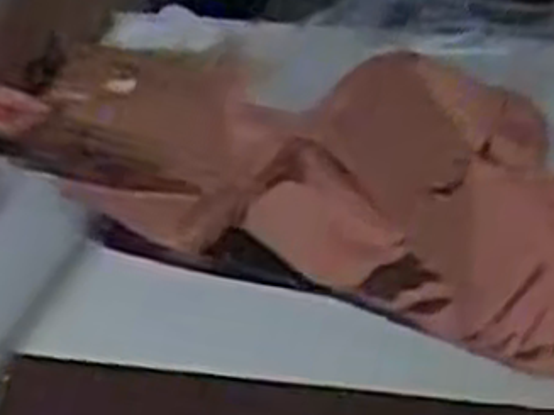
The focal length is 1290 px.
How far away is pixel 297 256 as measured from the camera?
26.55 inches

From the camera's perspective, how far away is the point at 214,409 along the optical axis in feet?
1.859

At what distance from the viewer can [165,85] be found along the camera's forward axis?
79.7cm

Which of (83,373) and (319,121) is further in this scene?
(319,121)

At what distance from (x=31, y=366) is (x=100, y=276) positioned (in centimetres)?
7.1

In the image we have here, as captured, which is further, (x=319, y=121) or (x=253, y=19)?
(x=253, y=19)

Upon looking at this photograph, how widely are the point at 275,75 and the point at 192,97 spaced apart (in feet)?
0.303

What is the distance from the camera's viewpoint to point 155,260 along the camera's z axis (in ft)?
2.155

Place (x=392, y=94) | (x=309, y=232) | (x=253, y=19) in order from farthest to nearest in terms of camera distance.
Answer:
(x=253, y=19)
(x=392, y=94)
(x=309, y=232)

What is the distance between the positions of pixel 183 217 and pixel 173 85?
0.125 m

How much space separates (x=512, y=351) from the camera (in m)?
0.597

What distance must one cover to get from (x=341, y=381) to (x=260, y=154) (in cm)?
17.5

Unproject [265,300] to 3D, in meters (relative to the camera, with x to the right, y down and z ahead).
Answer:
(-0.006, 0.045, 0.628)

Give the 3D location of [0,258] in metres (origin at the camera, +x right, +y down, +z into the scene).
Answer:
(-0.133, 0.025, 0.636)

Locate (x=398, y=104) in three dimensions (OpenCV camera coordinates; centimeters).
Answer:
(7.1, -6.0, 74.7)

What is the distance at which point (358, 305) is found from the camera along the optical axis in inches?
24.26

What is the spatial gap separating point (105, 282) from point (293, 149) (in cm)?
13.5

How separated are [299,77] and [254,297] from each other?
0.269 meters

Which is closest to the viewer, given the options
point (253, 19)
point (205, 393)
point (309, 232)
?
point (205, 393)

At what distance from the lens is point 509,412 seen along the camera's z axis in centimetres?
56.2

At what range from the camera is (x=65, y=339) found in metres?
0.610

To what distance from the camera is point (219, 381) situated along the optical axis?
591 mm

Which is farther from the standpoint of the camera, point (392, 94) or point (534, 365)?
point (392, 94)
